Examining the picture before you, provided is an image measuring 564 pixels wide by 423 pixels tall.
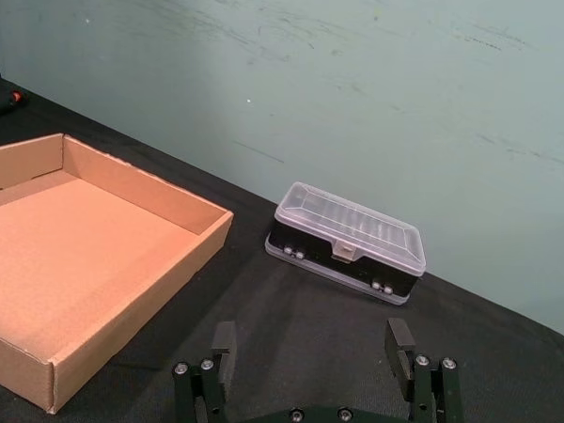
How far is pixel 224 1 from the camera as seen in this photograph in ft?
2.20

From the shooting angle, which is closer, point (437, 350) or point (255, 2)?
point (437, 350)

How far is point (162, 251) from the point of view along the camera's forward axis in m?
0.33

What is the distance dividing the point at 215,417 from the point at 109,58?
86.9 centimetres

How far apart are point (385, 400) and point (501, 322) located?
0.21m

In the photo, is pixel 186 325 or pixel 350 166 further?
pixel 350 166

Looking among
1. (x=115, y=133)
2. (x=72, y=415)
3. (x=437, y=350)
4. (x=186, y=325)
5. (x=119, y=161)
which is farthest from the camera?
(x=115, y=133)

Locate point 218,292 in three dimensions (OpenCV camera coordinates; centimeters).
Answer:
(-5.3, 6.8, 31.0)

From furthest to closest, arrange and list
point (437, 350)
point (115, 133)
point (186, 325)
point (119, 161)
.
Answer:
1. point (115, 133)
2. point (119, 161)
3. point (437, 350)
4. point (186, 325)

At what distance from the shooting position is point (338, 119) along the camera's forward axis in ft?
2.23

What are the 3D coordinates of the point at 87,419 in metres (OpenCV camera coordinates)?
(-0.104, 0.111, 0.197)

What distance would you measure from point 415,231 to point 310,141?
352mm

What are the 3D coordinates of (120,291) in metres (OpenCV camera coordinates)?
(-0.120, 0.060, 0.275)

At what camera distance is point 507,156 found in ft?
1.99

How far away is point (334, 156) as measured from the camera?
0.71m

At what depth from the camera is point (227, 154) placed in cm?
78.9

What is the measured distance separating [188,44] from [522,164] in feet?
2.12

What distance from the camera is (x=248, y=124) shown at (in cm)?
74.5

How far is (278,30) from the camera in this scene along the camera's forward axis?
0.66 m

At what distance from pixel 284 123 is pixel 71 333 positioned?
561 millimetres

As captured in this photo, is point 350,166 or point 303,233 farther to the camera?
point 350,166

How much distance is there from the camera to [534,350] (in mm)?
380

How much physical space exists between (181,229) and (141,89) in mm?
561
